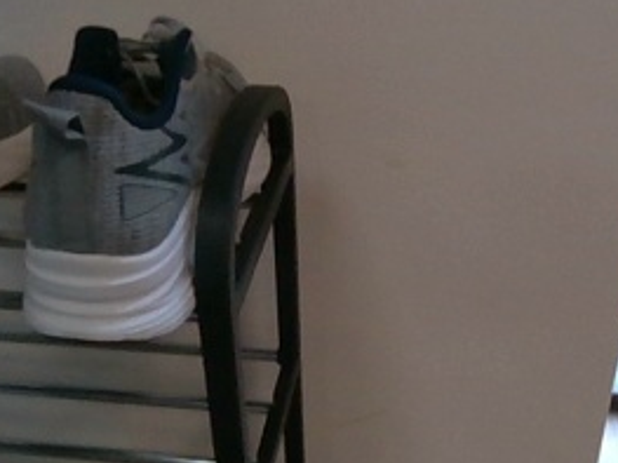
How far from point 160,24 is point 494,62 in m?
0.217

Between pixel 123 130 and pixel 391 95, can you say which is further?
pixel 391 95

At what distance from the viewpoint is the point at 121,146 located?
389mm

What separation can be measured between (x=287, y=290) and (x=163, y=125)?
246 mm

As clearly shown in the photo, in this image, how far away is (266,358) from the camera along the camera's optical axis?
0.675 m

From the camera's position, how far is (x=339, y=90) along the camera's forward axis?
61.7cm

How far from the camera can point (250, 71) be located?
2.018 ft

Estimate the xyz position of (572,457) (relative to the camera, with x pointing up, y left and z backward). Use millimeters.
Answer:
(-188, -219, -767)

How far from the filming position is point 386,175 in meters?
0.644

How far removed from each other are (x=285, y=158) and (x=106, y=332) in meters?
0.204

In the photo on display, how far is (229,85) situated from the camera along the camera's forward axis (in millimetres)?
521

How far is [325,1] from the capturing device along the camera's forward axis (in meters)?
0.588

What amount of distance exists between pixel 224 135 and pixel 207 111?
0.046ft

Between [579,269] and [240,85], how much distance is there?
278 mm

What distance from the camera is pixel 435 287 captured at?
687 mm

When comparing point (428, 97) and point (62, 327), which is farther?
point (428, 97)

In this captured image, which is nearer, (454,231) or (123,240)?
(123,240)

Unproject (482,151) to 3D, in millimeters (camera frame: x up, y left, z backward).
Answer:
(53, -116, -630)

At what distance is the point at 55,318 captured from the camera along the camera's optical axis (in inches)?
16.03

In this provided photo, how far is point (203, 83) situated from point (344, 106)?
17.0 centimetres

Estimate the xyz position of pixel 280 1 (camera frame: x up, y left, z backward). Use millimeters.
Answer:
(142, 18, -590)
